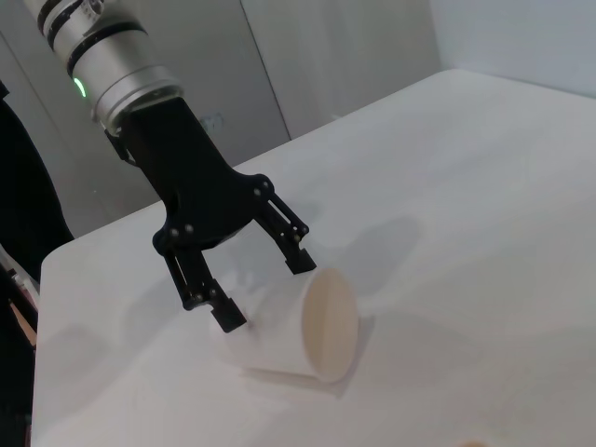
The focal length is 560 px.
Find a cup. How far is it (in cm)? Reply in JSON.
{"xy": [301, 330], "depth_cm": 33.8}
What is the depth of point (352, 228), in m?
0.521
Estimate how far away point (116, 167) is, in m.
1.974
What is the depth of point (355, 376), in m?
0.370
